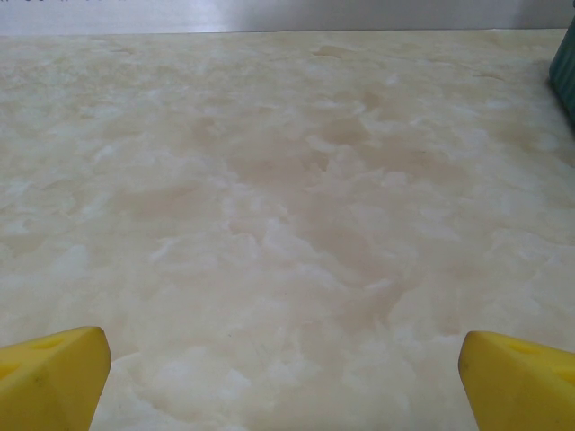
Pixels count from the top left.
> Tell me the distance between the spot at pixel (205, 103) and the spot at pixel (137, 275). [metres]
0.170 metres.
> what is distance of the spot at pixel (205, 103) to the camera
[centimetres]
29.8 centimetres.
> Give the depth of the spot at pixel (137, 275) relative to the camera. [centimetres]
18.5 centimetres.
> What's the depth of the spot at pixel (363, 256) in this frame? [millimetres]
195 millimetres.
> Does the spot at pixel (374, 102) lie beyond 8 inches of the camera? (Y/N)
Y.
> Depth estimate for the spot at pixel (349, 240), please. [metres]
0.202 metres.
